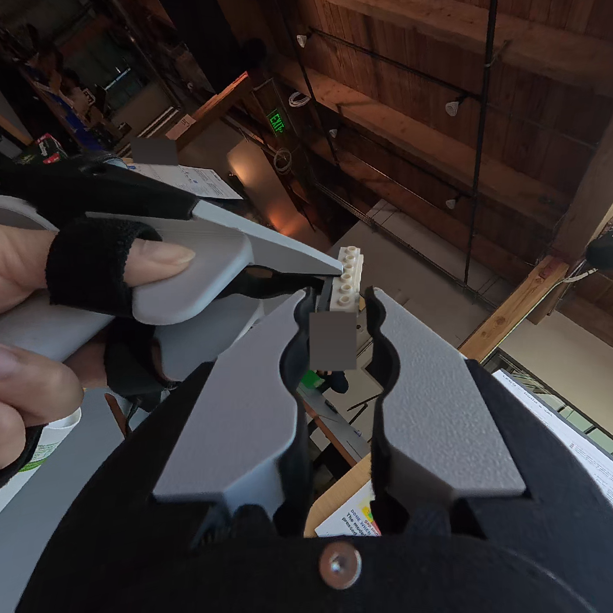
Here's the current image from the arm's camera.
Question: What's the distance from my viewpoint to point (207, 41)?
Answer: about 4.67 m

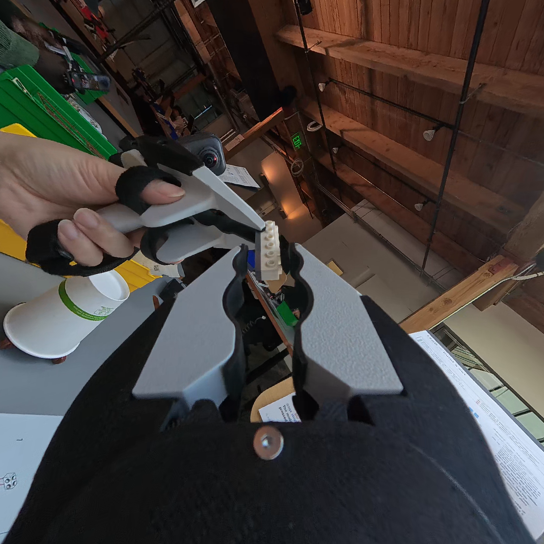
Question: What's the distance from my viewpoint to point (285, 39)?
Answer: about 3.95 m

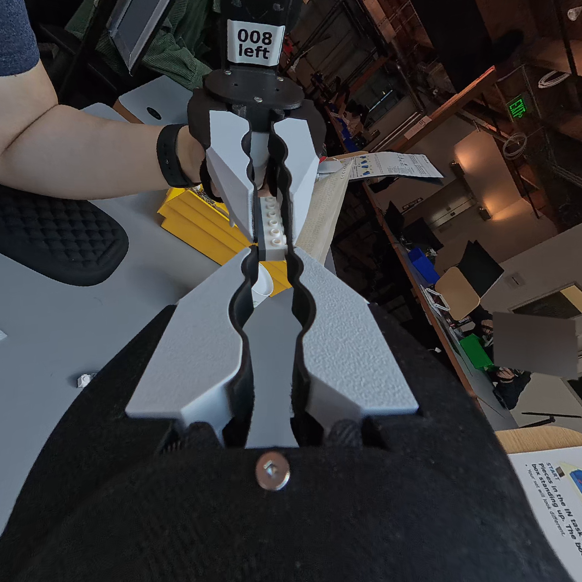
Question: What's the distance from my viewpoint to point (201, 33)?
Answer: about 0.90 m

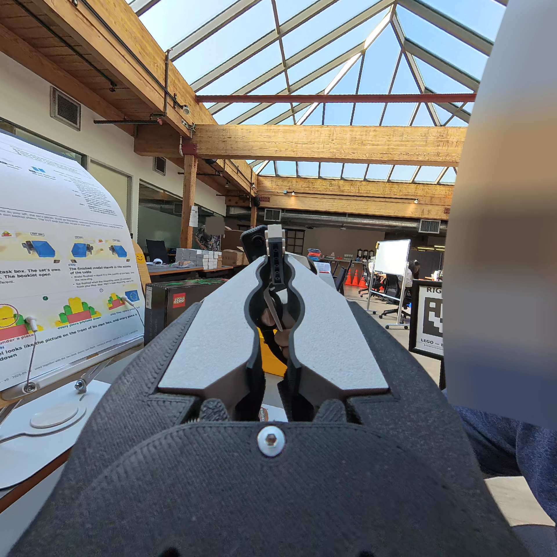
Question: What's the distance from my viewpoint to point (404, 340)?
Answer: about 3.37 m

